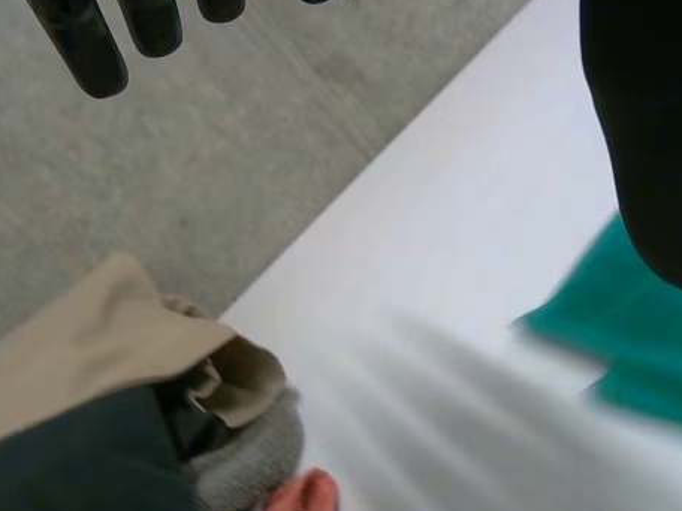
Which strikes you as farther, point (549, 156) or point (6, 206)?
point (6, 206)

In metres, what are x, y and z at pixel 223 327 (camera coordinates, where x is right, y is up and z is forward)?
(-0.079, -0.048, 0.396)

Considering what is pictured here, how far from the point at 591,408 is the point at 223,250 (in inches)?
18.06

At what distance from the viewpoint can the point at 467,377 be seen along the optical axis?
30.6 cm

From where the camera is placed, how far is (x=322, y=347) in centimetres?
42.8

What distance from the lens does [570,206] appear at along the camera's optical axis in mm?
348

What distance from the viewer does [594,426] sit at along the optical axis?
24.1 cm

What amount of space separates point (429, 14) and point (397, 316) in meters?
0.434

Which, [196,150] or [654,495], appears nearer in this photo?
[654,495]

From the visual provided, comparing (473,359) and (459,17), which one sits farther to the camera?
(459,17)

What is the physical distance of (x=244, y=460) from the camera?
12.20 inches

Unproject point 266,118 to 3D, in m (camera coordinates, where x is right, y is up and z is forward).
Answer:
(-0.080, 0.148, 0.628)

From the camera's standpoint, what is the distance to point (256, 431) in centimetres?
34.1

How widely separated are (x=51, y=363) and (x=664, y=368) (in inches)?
14.35

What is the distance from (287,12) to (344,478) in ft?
1.601

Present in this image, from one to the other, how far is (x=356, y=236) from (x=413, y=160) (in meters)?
0.105

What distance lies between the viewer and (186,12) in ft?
1.897

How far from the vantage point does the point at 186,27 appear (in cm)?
58.1

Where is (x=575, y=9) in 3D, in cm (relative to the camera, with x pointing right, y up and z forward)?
(23.7, 24.9, 58.2)

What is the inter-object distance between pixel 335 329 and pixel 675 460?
257 mm

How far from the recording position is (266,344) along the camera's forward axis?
0.503m

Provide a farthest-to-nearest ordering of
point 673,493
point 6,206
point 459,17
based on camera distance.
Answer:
point 459,17 > point 6,206 > point 673,493

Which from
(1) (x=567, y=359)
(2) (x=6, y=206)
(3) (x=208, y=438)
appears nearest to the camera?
(1) (x=567, y=359)
